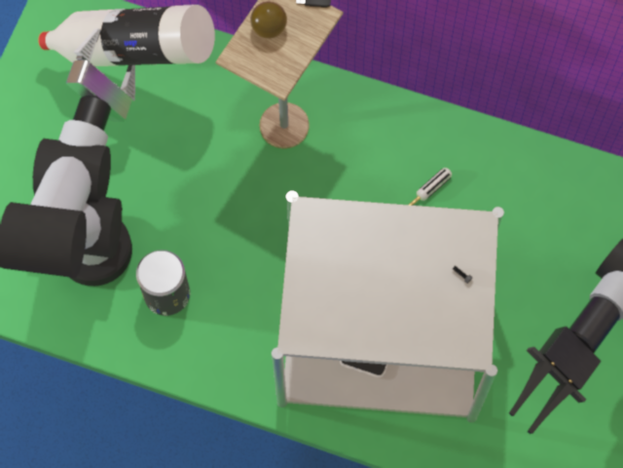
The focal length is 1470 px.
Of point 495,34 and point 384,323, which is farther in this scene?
point 495,34

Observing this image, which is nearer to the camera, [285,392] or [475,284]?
[475,284]

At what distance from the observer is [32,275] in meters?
2.349

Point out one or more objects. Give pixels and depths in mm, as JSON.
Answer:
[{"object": "bottle", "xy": [137, 35], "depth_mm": 2245}, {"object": "can", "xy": [163, 282], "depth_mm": 2227}]

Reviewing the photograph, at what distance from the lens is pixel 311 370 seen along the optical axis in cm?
227.9

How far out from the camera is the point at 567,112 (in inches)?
106.99

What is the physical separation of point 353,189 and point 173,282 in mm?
356

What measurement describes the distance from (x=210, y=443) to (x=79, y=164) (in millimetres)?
980

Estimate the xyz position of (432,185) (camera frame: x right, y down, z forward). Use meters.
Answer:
(0.196, -0.078, 2.378)

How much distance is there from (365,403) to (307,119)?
489mm

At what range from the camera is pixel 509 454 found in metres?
2.244

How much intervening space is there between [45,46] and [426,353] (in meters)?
0.842

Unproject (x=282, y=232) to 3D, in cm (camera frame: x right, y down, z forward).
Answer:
(-4.6, -0.2, 237.2)

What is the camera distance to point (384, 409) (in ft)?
7.411

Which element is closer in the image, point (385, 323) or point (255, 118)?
point (385, 323)

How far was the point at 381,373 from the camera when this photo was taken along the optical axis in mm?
2269

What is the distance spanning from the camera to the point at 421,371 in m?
2.278

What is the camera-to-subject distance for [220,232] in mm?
2372
